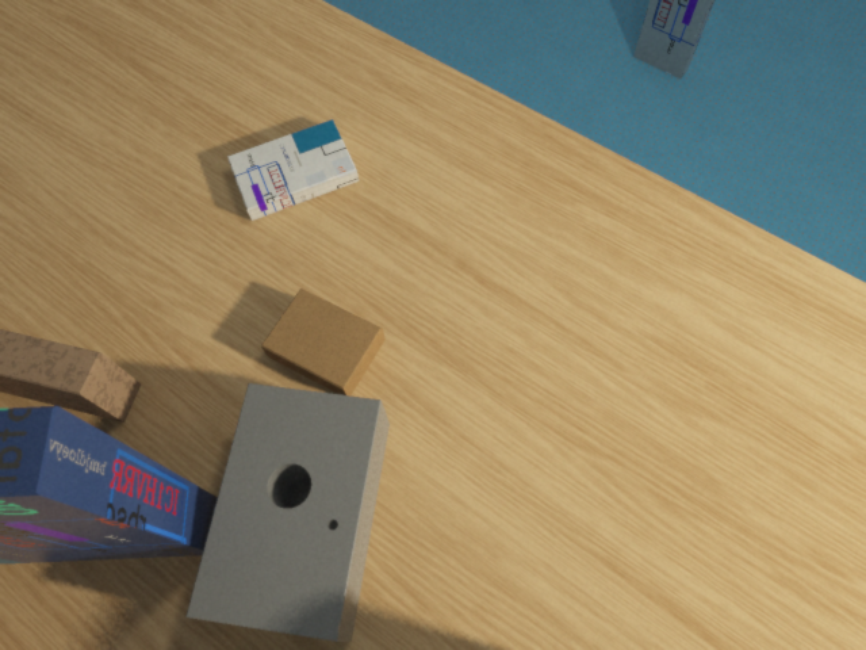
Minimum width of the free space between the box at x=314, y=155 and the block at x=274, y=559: 0.116 m
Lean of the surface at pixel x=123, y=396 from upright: 0°
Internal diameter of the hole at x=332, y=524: 0.004 m
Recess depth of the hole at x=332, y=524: 0.006 m
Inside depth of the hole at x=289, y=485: 0.033 m
